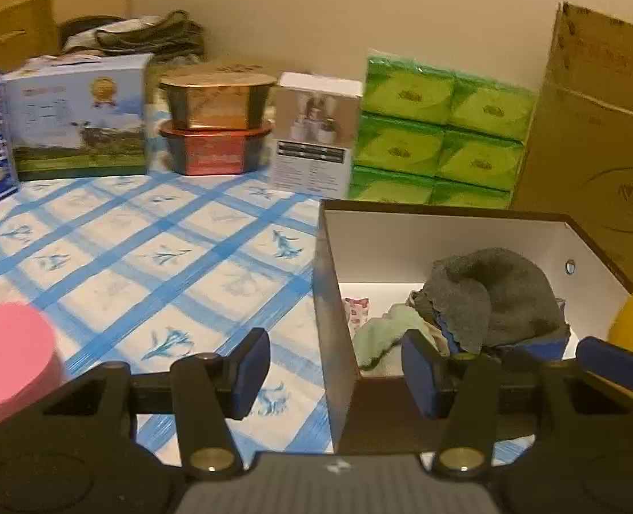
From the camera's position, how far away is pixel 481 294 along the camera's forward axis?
464 mm

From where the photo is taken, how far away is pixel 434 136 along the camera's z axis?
23.98 inches

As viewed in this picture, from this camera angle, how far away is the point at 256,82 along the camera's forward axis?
2.223ft

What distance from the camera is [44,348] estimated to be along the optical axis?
0.232 metres

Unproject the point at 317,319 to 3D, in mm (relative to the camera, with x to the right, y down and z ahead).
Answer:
(1, 69, 468)

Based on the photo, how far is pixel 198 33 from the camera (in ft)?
4.318

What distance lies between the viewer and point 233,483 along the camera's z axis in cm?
5.7

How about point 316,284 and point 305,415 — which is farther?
point 316,284

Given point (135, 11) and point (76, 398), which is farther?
point (135, 11)

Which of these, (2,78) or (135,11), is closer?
(2,78)

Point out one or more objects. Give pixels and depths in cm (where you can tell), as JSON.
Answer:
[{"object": "open box", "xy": [333, 272], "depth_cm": 36.3}, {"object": "blue-checked table", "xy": [150, 244], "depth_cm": 55.8}, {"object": "pale green cloth", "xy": [384, 338]}, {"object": "pink-lidded container", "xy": [1, 358], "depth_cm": 21.6}]

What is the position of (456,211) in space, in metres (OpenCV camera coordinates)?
(0.167, -0.054, 0.489)

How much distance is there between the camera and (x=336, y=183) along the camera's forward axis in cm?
70.6

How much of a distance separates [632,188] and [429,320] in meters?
0.400

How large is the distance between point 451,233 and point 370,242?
102 millimetres

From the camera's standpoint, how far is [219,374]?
10.0 centimetres

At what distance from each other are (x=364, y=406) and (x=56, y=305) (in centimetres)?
37.6

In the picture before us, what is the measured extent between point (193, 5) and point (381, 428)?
154.7 cm
